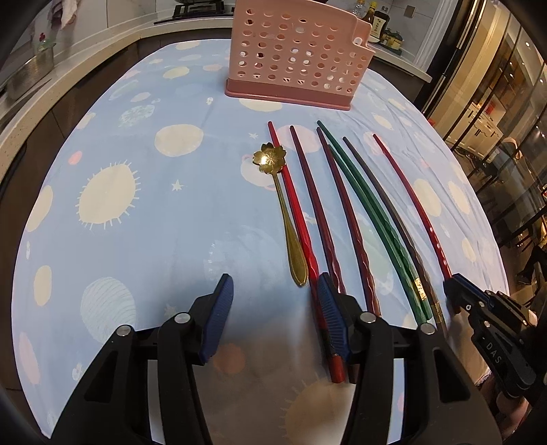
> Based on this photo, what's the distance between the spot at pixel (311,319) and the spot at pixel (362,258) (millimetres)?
about 60 millimeters
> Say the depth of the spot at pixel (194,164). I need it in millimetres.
about 167 millimeters
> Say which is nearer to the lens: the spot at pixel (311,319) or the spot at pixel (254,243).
the spot at pixel (311,319)
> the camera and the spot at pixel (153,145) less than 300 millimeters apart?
yes
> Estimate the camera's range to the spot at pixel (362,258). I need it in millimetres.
about 147 millimeters
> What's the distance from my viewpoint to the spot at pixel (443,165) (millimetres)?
about 266 millimeters
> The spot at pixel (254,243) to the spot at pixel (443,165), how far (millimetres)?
about 350 millimeters
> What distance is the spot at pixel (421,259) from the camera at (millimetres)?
about 158 millimeters
